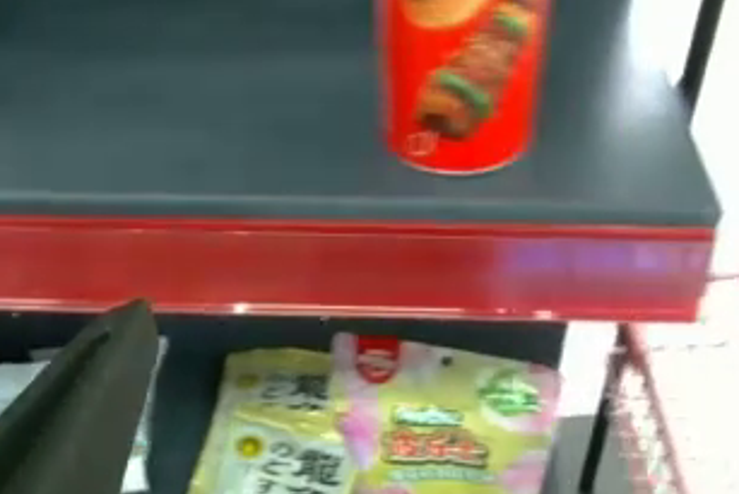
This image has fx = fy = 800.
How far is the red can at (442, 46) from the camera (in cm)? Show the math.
Real size ≈ 6.3 cm
Opposite edges: (383, 46), (545, 46)
Size in the image = 545 − 383 = 162 px
Distance = focal length × real size / size in the image = 800 × 6.3 / 162 = 31.1 cm
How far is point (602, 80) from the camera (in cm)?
38.6
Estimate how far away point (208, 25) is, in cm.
45.3
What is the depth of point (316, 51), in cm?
42.4
